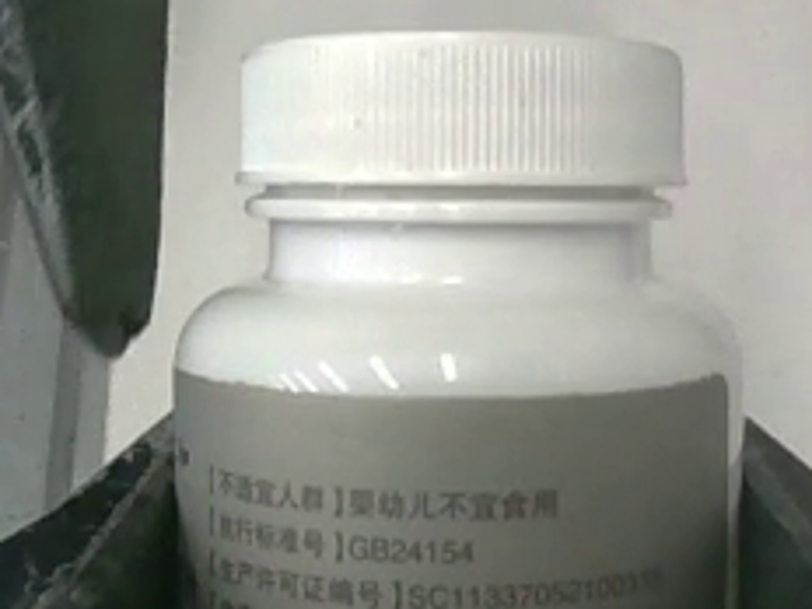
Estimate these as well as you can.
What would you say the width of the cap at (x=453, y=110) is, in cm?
1.1 cm

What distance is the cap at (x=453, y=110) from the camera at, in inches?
4.0 in

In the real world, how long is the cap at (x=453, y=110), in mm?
35 mm

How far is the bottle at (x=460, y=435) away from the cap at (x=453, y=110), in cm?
2.4 cm

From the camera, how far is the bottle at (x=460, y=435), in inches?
3.9 in

